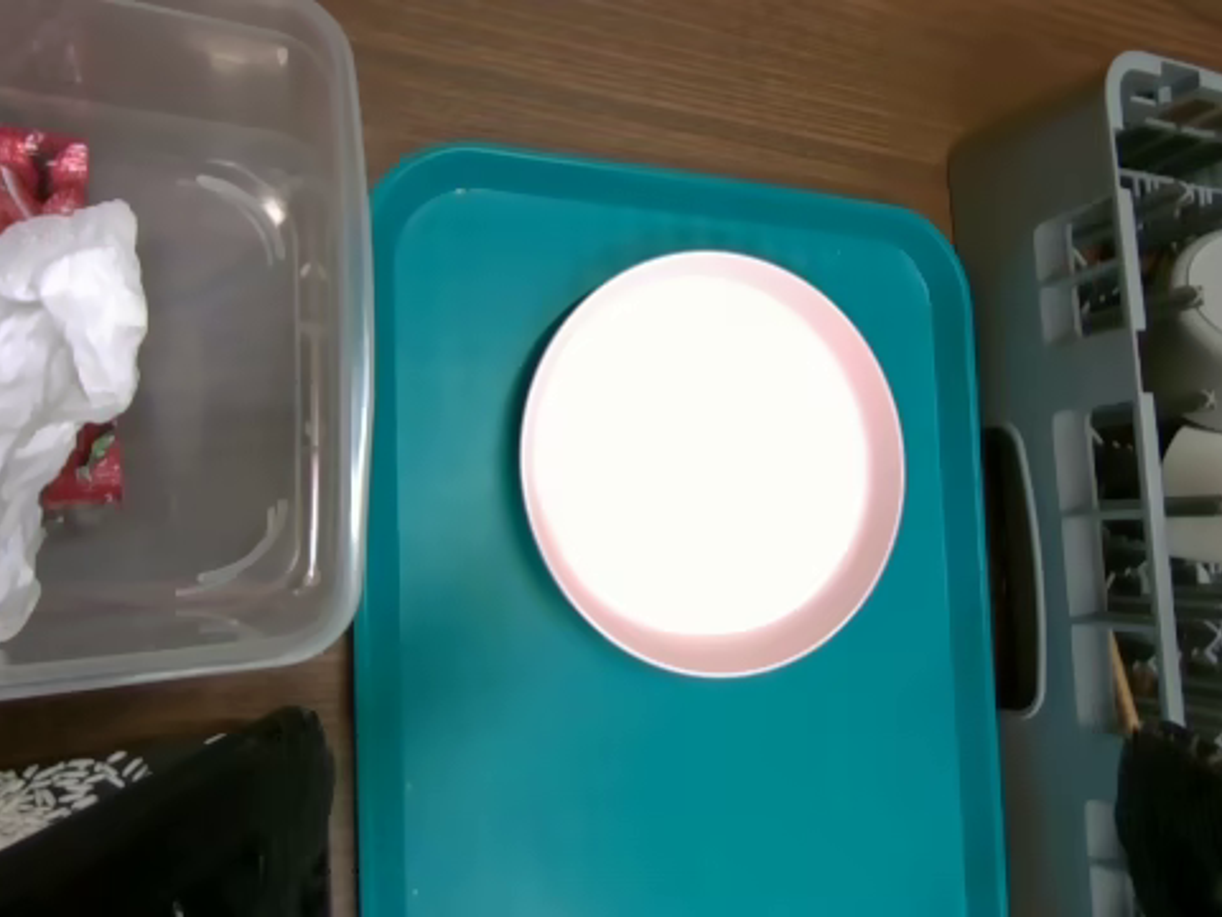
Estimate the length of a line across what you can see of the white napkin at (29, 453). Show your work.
Real size ~ 10.4 cm
Endpoints: (29, 220), (29, 615)
Apparent size = 615 - 220 = 395 px
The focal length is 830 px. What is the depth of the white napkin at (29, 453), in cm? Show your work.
Distance = focal length * real size / apparent size = 830 * 10.4 / 395 = 21.9 cm
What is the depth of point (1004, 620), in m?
0.446
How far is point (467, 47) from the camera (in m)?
0.354
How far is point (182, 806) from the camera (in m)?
0.070
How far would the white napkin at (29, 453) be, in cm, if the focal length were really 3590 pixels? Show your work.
Distance = focal length * real size / apparent size = 3590 * 10.4 / 395 = 94.5 cm
